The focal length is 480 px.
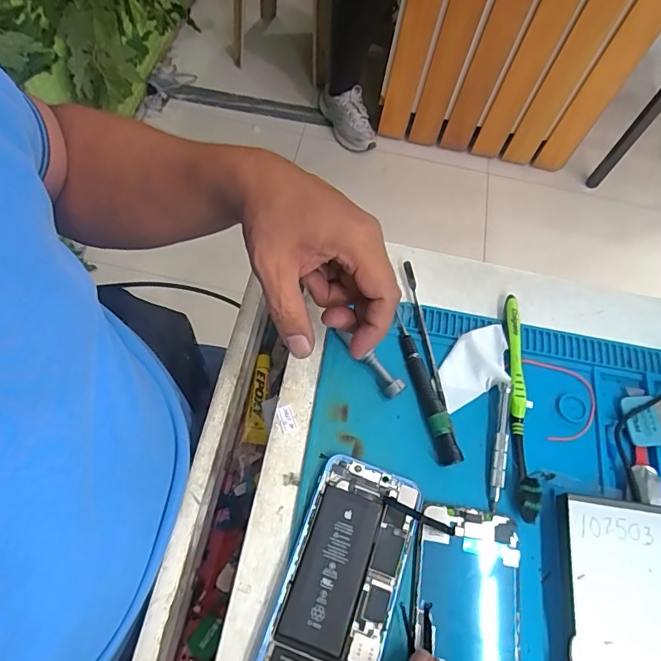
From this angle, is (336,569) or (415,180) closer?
(336,569)

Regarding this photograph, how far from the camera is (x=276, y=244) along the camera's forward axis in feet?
1.016

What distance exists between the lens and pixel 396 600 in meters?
0.315

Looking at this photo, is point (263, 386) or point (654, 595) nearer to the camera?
point (654, 595)

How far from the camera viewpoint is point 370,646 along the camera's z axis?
11.86 inches

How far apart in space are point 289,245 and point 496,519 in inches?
9.54

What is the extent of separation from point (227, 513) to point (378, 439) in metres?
0.164

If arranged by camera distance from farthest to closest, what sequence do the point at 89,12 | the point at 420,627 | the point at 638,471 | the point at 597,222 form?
1. the point at 597,222
2. the point at 89,12
3. the point at 638,471
4. the point at 420,627

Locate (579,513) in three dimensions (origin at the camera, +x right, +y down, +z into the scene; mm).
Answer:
(180, 132, 344)

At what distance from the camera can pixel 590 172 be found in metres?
1.508

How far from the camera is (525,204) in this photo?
1.611 meters

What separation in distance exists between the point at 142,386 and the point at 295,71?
71.83 inches

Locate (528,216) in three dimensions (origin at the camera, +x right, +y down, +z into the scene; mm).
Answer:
(677, -390, 1628)

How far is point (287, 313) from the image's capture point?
1.016 ft

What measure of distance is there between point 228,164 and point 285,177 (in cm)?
4.4

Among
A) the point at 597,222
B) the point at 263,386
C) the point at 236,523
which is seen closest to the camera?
the point at 236,523

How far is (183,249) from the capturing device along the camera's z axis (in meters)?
1.385

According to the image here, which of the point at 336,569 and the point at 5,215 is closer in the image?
the point at 5,215

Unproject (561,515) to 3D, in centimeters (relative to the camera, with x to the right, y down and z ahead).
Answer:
(16.8, 13.4, 34.6)

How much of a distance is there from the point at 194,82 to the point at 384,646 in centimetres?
186.4

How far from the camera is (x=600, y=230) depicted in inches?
61.35

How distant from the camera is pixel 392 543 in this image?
32.9 cm

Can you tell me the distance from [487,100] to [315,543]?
147.1 cm
